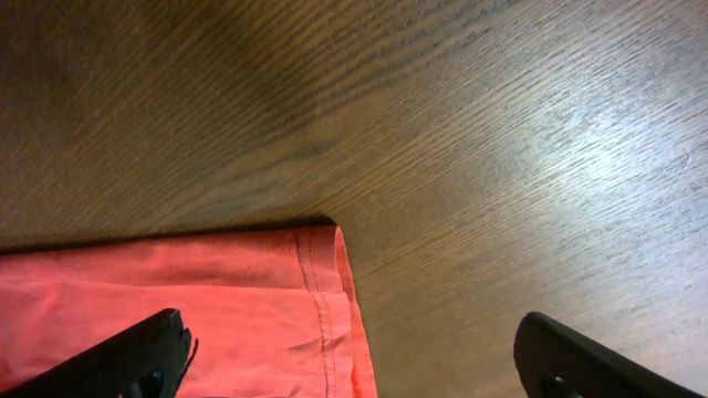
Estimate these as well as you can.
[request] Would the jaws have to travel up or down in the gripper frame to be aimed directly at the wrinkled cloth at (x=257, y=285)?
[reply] down
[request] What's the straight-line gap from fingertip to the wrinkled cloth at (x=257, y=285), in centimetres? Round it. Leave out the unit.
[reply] 12
